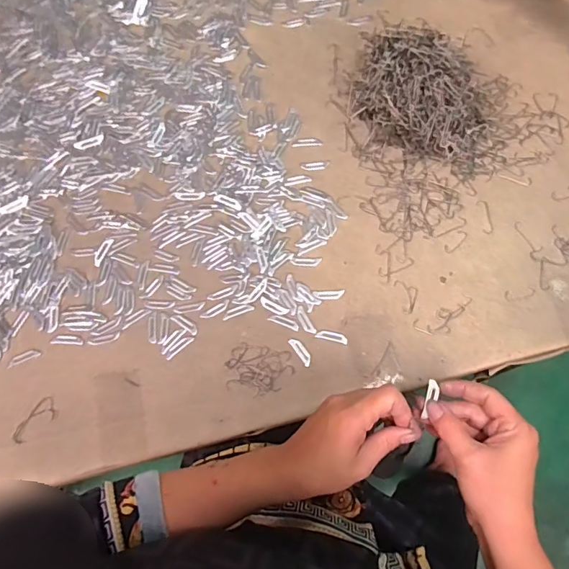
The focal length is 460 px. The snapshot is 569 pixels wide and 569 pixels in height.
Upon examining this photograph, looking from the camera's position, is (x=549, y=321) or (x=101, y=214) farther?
(x=101, y=214)

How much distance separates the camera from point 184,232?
0.556 metres

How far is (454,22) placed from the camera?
616 millimetres

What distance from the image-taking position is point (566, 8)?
1.975 ft

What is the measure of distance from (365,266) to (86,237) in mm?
324

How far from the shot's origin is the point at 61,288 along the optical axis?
1.791 feet

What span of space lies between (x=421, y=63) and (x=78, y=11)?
46.7 centimetres

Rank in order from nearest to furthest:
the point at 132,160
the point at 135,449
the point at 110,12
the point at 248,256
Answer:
the point at 135,449 < the point at 248,256 < the point at 132,160 < the point at 110,12

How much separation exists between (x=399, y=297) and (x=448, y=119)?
210 millimetres

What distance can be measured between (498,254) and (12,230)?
1.833ft

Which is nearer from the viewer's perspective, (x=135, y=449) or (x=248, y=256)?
(x=135, y=449)

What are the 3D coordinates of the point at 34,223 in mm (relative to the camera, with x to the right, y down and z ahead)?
(-287, -67, 579)

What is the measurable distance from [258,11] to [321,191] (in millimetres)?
280

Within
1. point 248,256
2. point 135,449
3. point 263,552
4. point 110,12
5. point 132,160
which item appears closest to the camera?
point 263,552

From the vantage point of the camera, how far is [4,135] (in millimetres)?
626

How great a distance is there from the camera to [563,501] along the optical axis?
110.2 centimetres

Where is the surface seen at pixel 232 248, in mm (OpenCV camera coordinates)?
(-57, -38, 541)

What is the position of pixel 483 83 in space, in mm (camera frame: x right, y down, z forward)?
(250, -247, 582)

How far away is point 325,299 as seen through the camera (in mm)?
513

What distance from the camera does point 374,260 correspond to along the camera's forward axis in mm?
521

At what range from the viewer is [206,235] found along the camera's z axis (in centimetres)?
55.3

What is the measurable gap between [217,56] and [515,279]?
46.6 centimetres

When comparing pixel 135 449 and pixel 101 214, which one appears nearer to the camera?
pixel 135 449
